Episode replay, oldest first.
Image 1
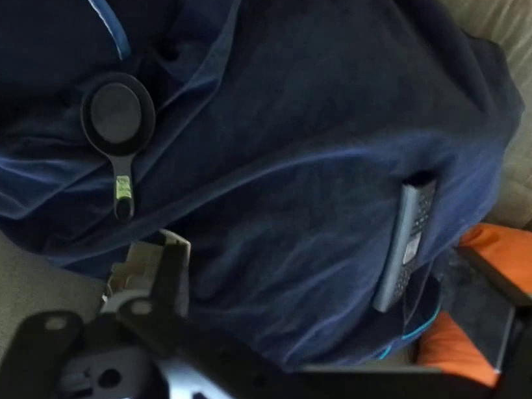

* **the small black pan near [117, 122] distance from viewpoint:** 54 cm
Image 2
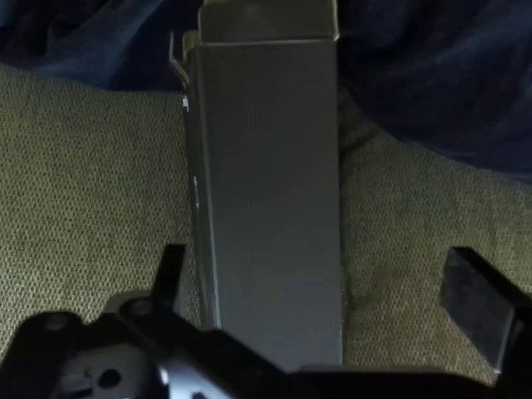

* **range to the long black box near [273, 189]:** 23 cm
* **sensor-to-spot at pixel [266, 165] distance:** 23 cm
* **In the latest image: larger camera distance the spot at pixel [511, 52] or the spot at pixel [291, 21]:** The spot at pixel [511, 52]
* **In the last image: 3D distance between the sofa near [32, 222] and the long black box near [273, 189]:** 17 cm
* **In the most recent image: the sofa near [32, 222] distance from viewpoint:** 30 cm
